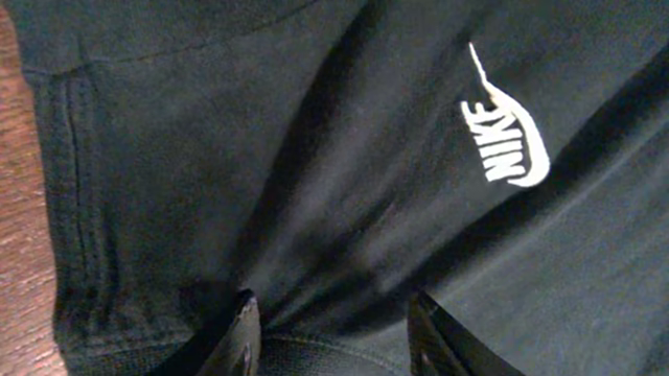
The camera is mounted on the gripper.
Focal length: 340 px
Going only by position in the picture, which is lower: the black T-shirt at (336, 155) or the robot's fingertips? the robot's fingertips
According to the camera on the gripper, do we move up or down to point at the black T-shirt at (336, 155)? up
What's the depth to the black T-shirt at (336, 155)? 104 mm
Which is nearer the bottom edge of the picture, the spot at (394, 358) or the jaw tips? the spot at (394, 358)
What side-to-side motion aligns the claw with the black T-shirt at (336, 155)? right by 1 mm
